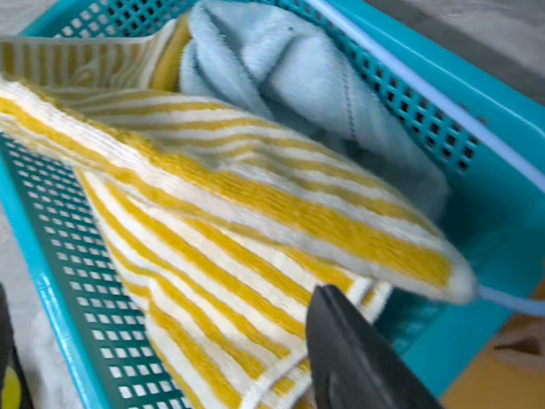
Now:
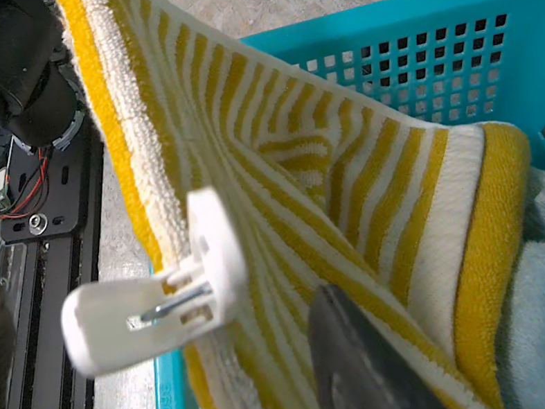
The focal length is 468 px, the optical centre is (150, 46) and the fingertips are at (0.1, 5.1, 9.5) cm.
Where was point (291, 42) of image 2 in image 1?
[46, 22]
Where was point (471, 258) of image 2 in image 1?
[161, 64]
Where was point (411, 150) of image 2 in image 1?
[135, 44]
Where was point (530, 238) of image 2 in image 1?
[187, 42]
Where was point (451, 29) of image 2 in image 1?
out of view
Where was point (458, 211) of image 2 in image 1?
[157, 52]
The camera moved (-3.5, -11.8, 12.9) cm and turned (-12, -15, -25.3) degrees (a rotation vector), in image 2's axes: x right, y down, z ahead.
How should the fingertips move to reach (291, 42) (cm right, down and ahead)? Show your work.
Match in image 1: (46, 22)
Lens distortion: small
With the camera's turn undone = (46, 22) rotated by (12, 15, 25.3) degrees = (208, -91)
Shift in y = -91 - 42 = -133 px
Pixels from centre = -91 - 46 = -137 px
Depth = (focal length × move down - pixels from centre × move ahead) / shift = (468 × (-11.8) - (-137) × 12.9) / (-133) = (-5522.4 - (-1767.3)) / (-133) = -3755.1 / (-133) = 28.2 cm
Right of the camera = (x - centre x) × depth / focal length = (291 - 150) × 28.2 / 468 = 8.5 cm
Down from the camera = (y - centre y) × depth / focal length = (42 - 46) × 28.2 / 468 = -0.2 cm
From the fingertips = (right, down, depth) - fingertips = (8.5, -0.2, 28.2) - (0.1, 5.1, 9.5) = (8.4, -5.3, 18.7) cm
Between the fingers? no
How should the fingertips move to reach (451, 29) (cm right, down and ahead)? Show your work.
Match in image 1: out of view, so can't triangulate
Depth ≈ 27.0 cm
Right of the camera = (x - centre x) × depth / focal length = (451 - 150) × 27.0 / 468 = 17.4 cm
Down from the camera = (y - centre y) × depth / focal length = (29 - 46) × 27.0 / 468 = -1.0 cm
From the fingertips = (right, down, depth) - fingertips = (17.4, -1.0, 27.0) - (0.1, 5.1, 9.5) = (17.3, -6.1, 17.5) cm
Between the fingers? no
